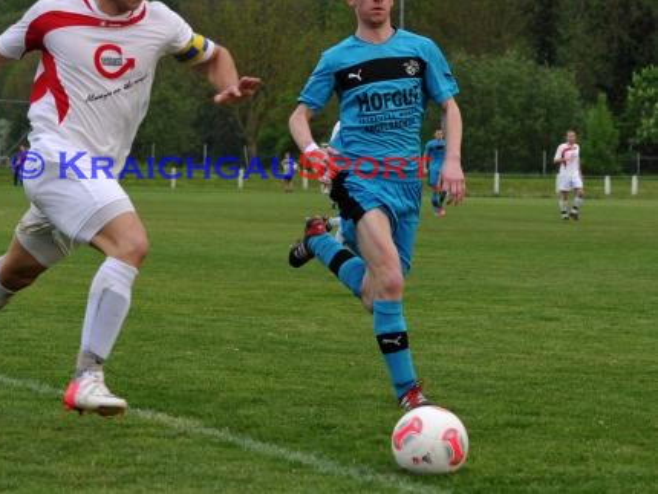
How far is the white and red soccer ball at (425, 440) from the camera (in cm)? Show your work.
Edge pixels: (390, 440), (469, 440)
Real size ≈ 32.3 cm
Apparent size = 469 - 390 = 79 px
Focal length ≈ 1390 px
Distance from the camera = focal length * real size / apparent size = 1390 * 32.3 / 79 = 568.3 cm
